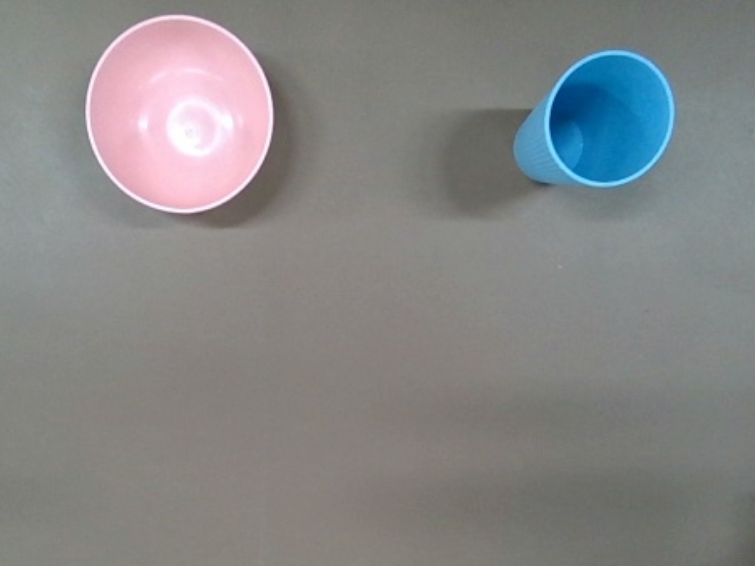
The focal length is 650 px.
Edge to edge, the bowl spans 13 centimeters.
